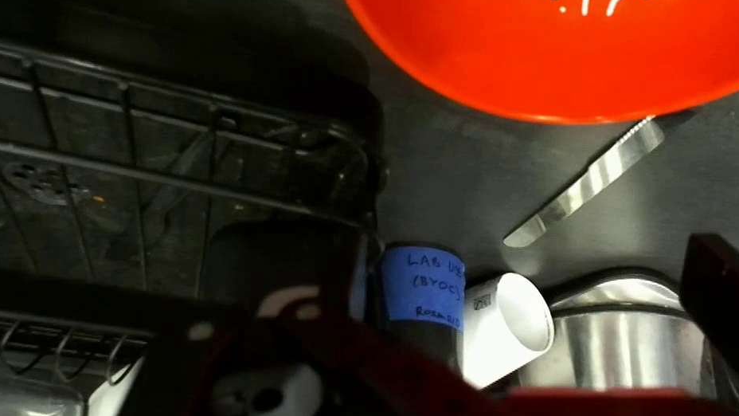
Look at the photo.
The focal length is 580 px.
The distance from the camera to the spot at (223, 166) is 22.5 cm.
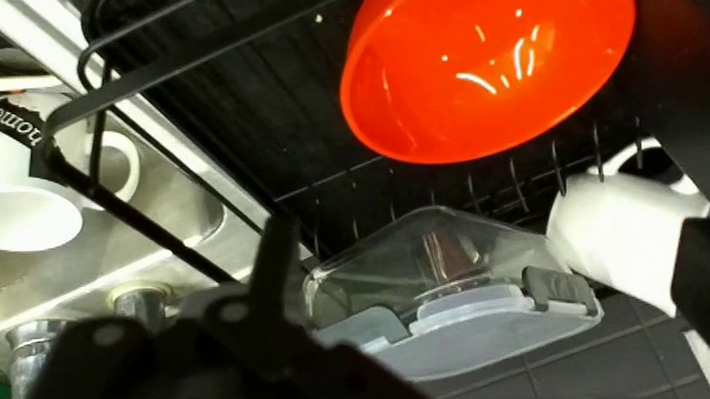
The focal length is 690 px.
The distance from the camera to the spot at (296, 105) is 40.0 cm.
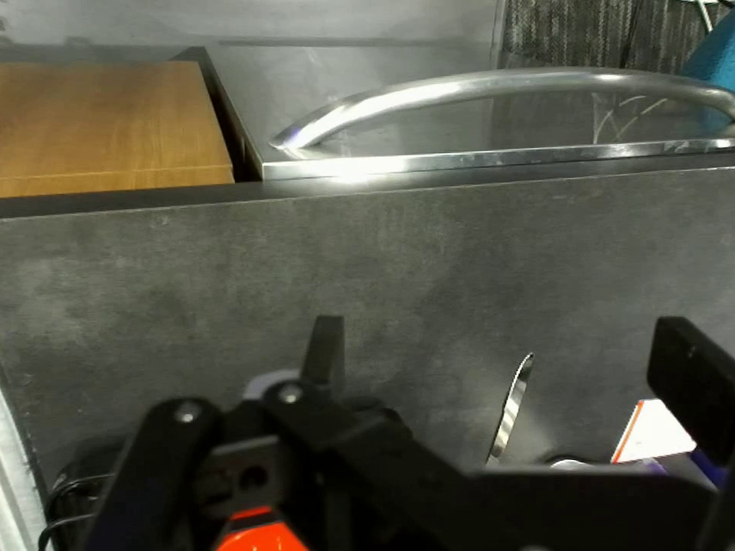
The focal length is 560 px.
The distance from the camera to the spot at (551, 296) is 52.6 cm.
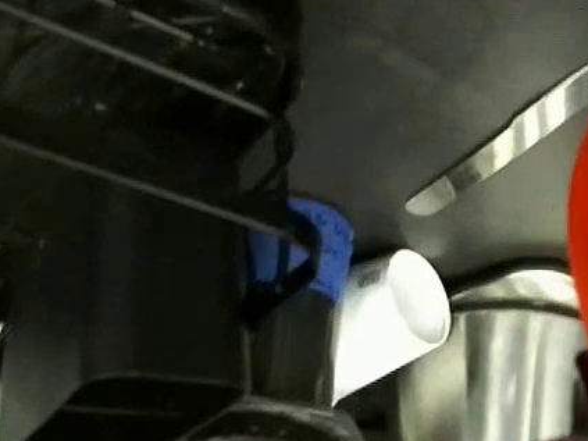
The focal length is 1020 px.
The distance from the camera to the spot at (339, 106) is 44.5 cm.
